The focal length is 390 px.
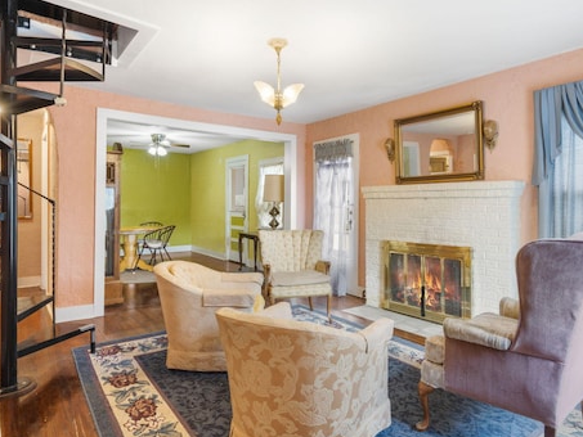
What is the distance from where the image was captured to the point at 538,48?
117 inches

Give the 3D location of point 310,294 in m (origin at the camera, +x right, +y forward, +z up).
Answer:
(0.22, 4.14, -0.80)

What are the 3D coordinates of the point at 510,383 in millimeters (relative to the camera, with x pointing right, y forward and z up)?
(1040, 1824, -781)

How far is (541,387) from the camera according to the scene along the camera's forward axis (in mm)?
1732

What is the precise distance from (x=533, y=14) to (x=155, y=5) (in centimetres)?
248

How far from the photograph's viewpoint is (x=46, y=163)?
524 cm

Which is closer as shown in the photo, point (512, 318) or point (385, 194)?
point (512, 318)

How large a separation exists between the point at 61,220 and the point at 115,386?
7.41 ft

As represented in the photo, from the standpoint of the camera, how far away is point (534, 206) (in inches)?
131

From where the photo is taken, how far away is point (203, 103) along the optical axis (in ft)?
16.0

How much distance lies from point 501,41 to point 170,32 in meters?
2.50

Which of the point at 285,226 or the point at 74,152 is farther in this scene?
the point at 285,226

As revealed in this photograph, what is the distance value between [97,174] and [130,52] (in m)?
1.66

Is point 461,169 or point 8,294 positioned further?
point 461,169

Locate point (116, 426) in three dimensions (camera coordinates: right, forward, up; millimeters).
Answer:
(-958, 2278, -1144)

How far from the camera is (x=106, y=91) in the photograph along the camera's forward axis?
4.44 metres

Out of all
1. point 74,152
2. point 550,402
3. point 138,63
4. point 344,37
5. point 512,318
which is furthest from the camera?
point 74,152

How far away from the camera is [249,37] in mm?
2924

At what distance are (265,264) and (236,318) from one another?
8.67 feet

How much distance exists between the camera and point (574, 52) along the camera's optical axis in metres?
2.99

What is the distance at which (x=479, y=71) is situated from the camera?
3502 millimetres

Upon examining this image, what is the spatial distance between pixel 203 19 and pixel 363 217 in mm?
3197

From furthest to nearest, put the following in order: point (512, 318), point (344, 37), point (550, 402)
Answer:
point (344, 37) > point (512, 318) > point (550, 402)
